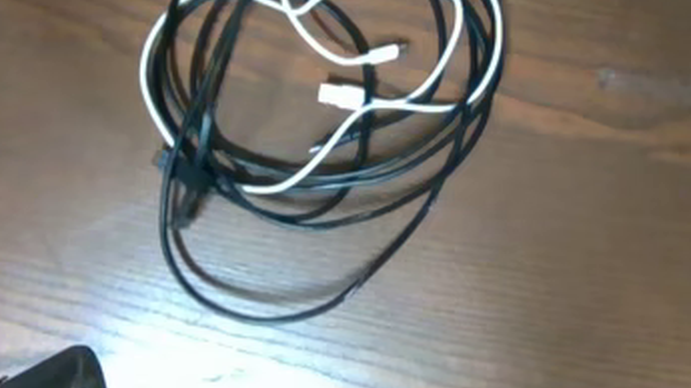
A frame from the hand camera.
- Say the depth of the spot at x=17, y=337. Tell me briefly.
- In this image, the depth of the spot at x=17, y=337 is roughly 422 mm.
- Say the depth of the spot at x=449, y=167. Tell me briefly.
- In this image, the depth of the spot at x=449, y=167 is roughly 404 mm.
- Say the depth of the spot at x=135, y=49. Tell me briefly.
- In this image, the depth of the spot at x=135, y=49 is roughly 410 mm.
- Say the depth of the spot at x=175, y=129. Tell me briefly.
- In this image, the depth of the spot at x=175, y=129 is roughly 411 mm.
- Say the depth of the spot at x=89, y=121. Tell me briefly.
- In this image, the depth of the spot at x=89, y=121 is roughly 414 mm.
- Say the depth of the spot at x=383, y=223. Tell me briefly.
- In this image, the depth of the spot at x=383, y=223 is roughly 409 mm.
